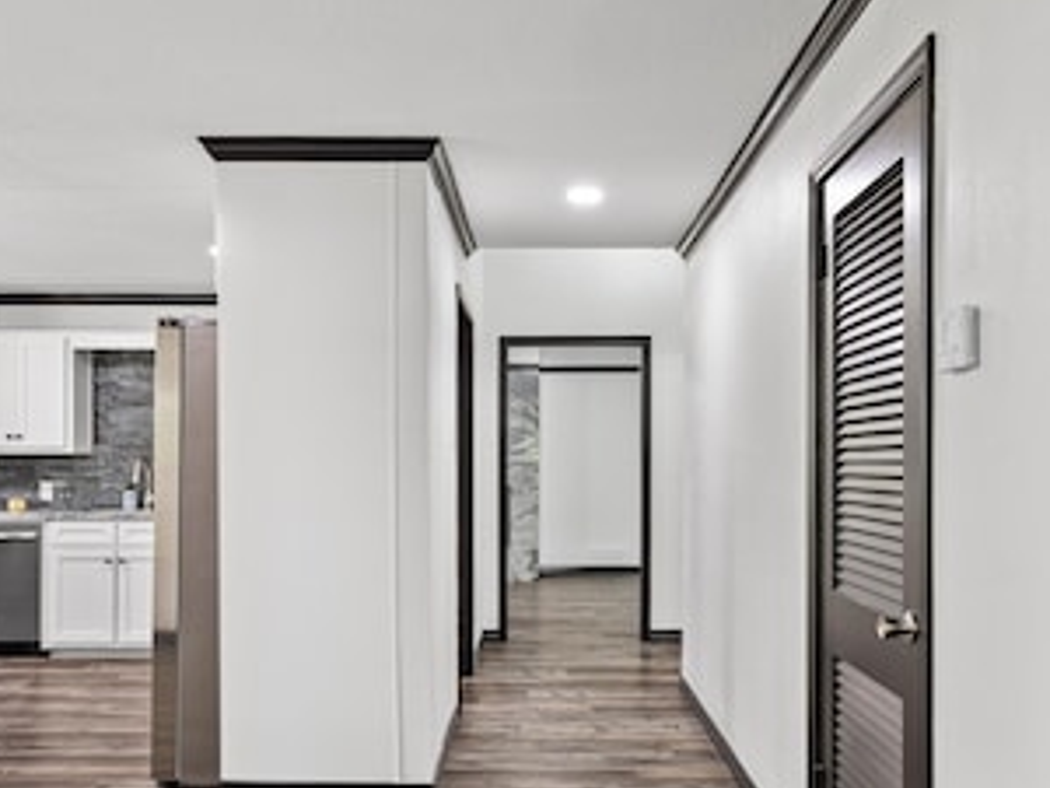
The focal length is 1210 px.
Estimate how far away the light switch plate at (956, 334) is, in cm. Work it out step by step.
Edges: (958, 303), (958, 373)
True span ≈ 12.5 cm
Span in the image = 373 - 303 = 70 px
Distance from the camera = focal length × true span / span in the image = 1210 × 12.5 / 70 = 216.1 cm
